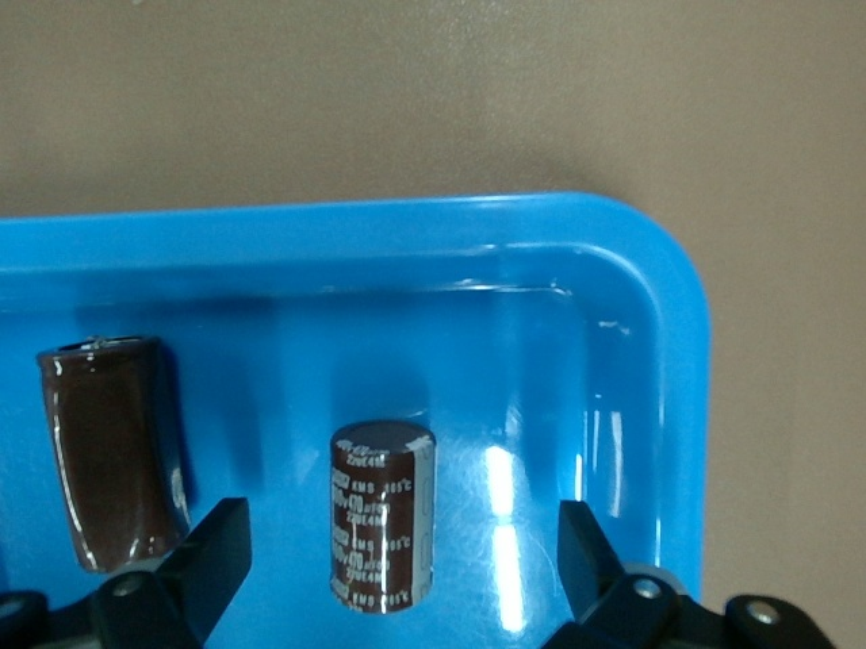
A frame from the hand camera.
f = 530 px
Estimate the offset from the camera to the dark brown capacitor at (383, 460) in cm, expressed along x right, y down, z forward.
(-1.4, 3.4, 13.7)
